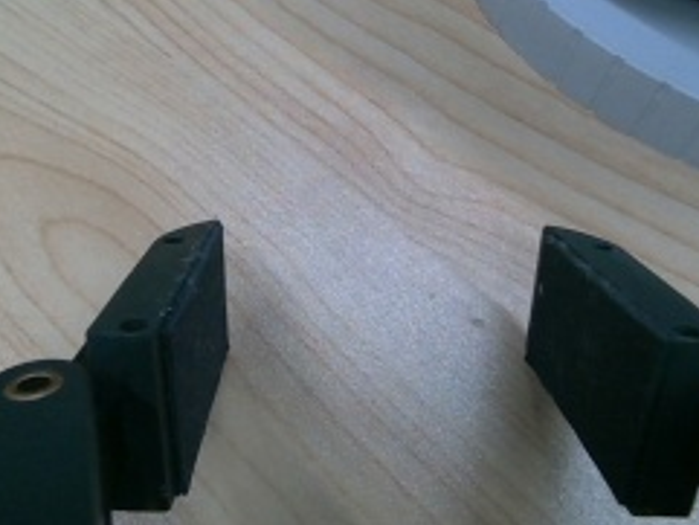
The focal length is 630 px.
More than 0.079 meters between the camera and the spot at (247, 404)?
Yes

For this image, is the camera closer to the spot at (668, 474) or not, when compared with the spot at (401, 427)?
Yes

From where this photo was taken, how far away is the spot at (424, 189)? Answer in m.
0.123 meters

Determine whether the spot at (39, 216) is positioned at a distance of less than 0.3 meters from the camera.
Yes

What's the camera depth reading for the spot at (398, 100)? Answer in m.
0.134 meters

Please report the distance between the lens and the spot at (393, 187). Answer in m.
0.123 meters

